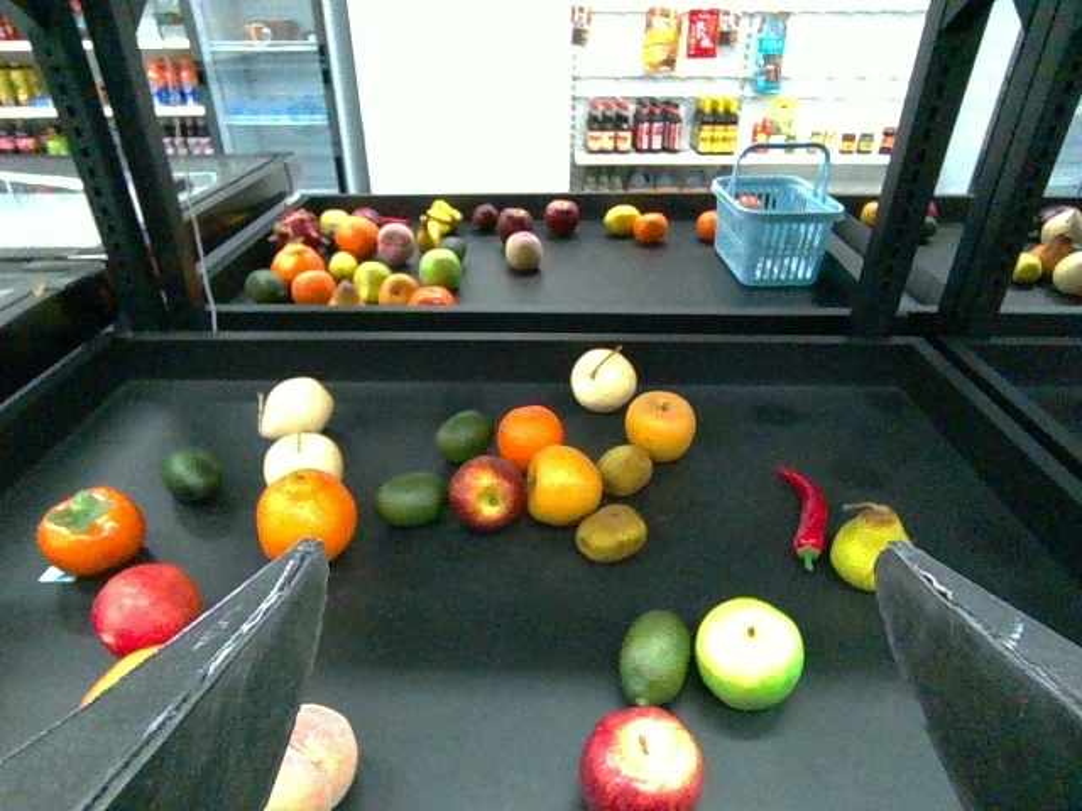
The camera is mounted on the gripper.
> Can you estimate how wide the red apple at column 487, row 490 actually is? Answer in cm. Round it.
I'd put it at 8 centimetres.
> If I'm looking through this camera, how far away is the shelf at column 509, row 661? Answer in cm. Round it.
The shelf at column 509, row 661 sits about 58 centimetres away.
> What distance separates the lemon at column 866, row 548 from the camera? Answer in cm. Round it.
Around 62 centimetres.
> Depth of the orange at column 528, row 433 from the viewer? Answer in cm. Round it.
Somewhere near 78 centimetres.
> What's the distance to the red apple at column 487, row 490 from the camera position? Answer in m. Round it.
Estimated at 0.69 metres.
